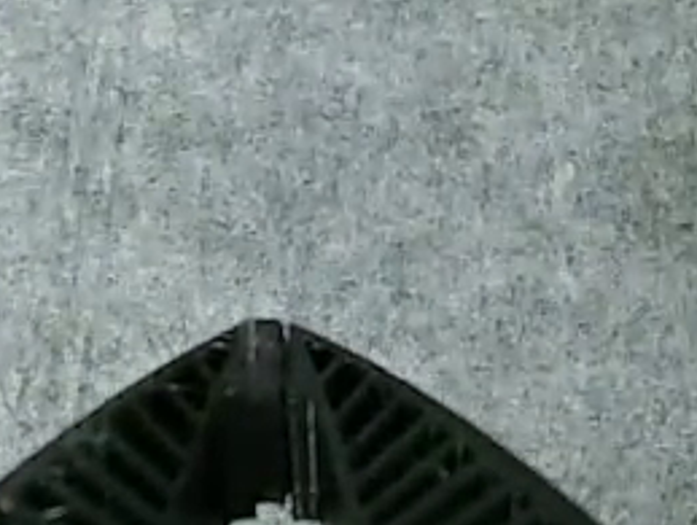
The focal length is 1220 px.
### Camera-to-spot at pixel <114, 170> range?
approx. 25.7 centimetres

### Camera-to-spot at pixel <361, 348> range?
approx. 25.1 centimetres

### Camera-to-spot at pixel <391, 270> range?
approx. 25.0 centimetres

